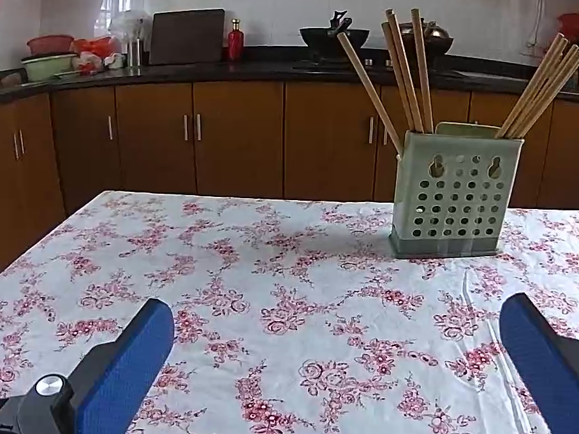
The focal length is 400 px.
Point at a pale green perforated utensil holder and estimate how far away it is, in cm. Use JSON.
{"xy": [457, 174], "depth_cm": 39.5}
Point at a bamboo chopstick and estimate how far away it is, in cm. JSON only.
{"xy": [389, 42], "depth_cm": 32.1}
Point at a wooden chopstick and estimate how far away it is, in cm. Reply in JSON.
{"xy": [365, 79], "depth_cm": 34.0}
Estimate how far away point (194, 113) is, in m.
1.498
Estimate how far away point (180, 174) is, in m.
1.583
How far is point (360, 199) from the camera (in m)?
1.651
